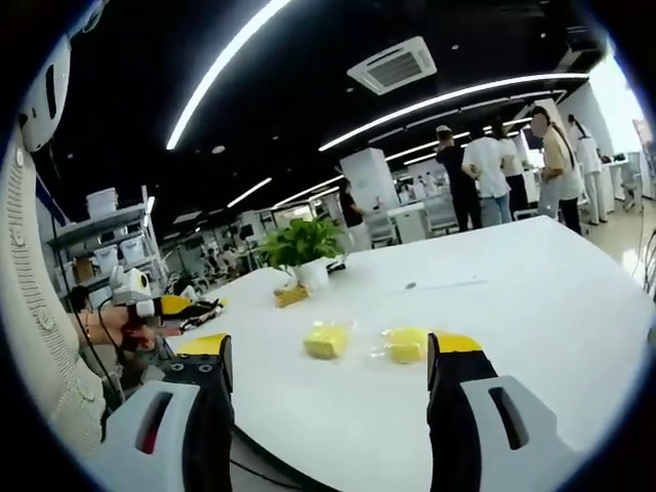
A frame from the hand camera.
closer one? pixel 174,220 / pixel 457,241 pixel 457,241
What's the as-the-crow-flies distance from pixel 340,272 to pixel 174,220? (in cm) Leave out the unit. 565.4
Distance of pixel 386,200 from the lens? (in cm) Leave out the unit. 557.4
